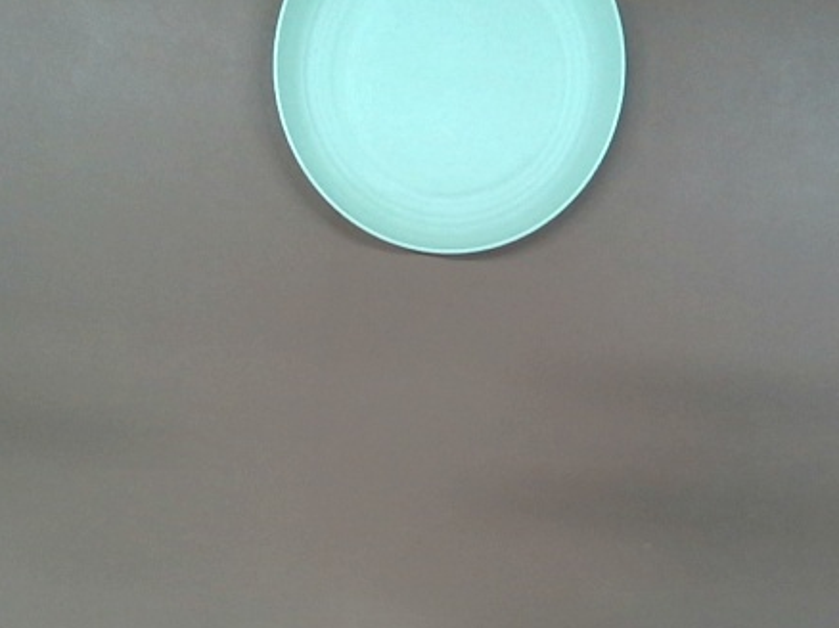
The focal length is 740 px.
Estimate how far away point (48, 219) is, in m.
0.518
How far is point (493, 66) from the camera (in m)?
0.491
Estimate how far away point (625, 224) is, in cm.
52.4
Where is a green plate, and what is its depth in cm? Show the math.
Position in the image: (449, 89)
Edge pixels: (274, 94), (623, 94)
Size in pixels = 623 - 274 = 349 px
Physical size: about 22.6 cm
Distance = focal length * physical size / size in pixels = 740 * 22.6 / 349 = 47.9 cm
